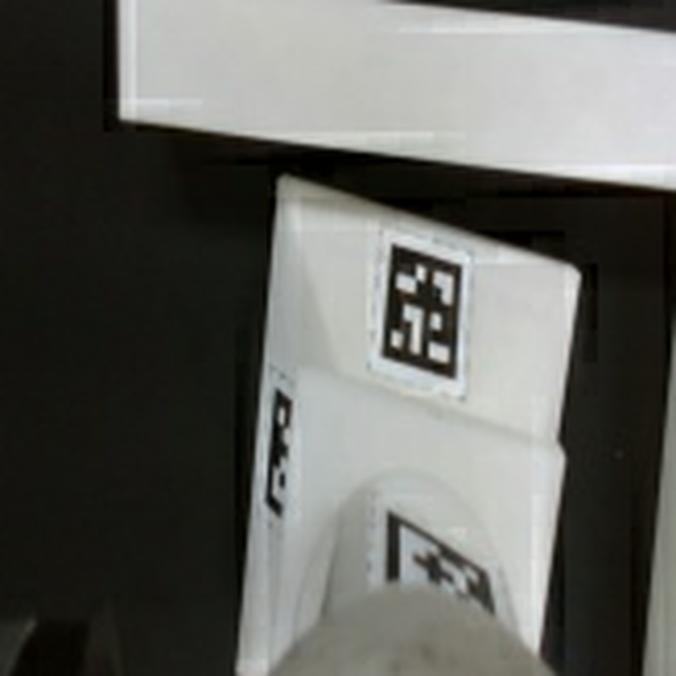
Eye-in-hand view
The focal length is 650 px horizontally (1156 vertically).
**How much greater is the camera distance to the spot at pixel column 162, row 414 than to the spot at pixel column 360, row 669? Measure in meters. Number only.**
0.132

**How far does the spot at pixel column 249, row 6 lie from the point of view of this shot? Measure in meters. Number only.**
0.155

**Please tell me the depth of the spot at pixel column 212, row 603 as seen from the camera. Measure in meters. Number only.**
0.208

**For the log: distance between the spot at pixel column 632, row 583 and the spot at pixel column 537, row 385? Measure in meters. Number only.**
0.054

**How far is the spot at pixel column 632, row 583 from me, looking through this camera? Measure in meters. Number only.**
0.195

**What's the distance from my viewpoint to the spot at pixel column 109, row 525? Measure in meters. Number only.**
0.208

